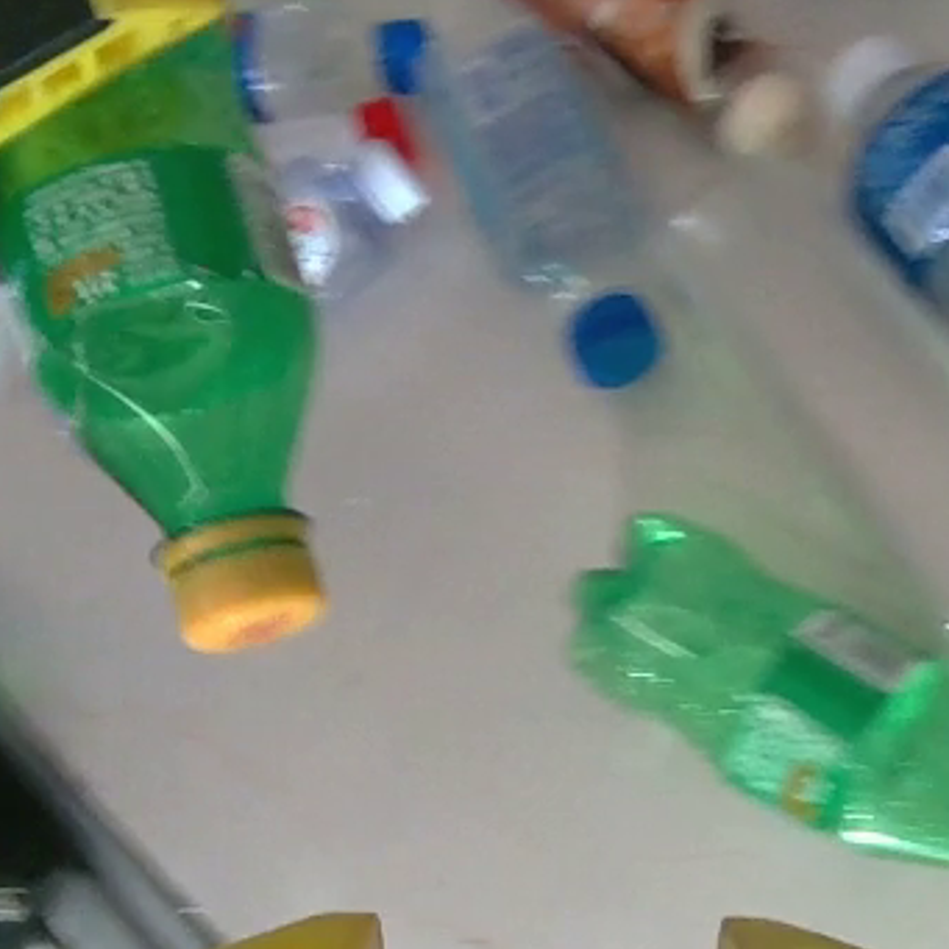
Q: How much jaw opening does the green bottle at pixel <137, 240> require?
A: 5.7 centimeters
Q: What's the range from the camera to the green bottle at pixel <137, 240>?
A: 21.5 centimeters
